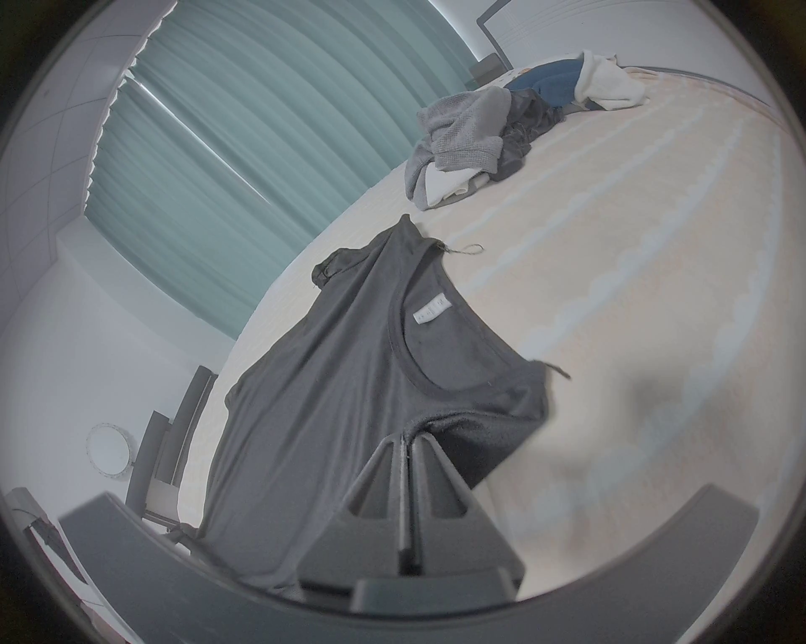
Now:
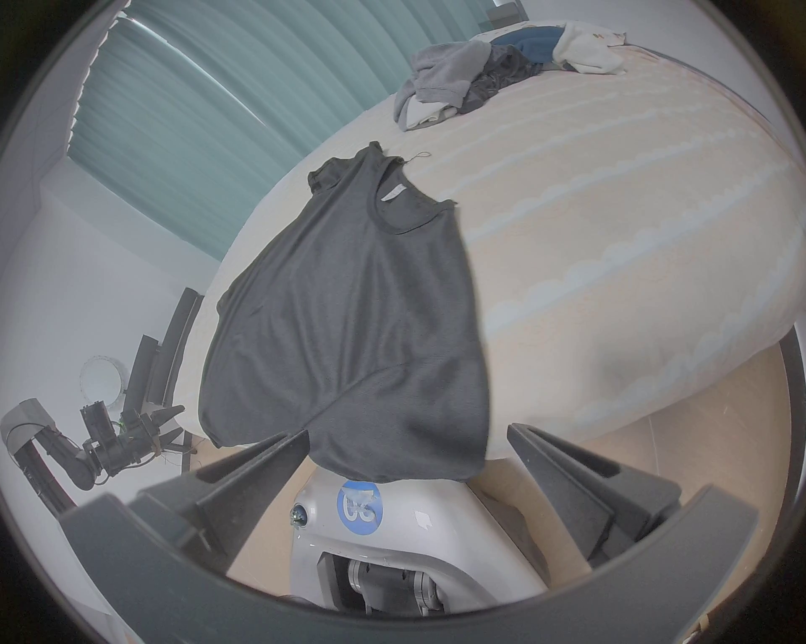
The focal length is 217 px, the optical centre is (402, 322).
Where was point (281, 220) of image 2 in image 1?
[286, 321]
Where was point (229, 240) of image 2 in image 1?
[244, 318]
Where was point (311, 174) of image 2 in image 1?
[317, 267]
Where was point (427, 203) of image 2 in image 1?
[513, 361]
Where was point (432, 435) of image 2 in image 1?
out of view
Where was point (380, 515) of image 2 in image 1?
out of view
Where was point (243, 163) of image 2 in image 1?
[255, 244]
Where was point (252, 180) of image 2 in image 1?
[264, 260]
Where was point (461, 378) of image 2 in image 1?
out of view
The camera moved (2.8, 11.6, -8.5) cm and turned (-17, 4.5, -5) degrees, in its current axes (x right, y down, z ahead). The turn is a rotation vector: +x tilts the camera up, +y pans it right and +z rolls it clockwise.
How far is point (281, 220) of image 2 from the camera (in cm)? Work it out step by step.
Match in image 1: (286, 321)
Lens distortion: too large to triangulate
Depth ≈ 51.7 cm
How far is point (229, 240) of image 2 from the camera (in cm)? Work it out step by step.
Match in image 1: (244, 318)
Lens distortion: too large to triangulate
Depth ≈ 181.2 cm
